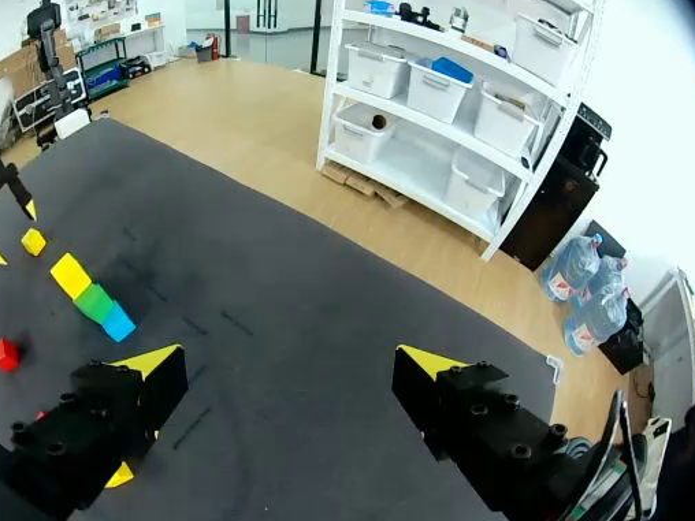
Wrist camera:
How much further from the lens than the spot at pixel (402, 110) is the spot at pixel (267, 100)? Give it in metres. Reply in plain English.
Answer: Looks like 1.01 m.
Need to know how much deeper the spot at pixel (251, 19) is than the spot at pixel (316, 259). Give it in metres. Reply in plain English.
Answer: The spot at pixel (251, 19) sits 2.14 m further back.
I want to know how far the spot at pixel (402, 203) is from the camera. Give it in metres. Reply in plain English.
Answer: 1.55 m from the camera.
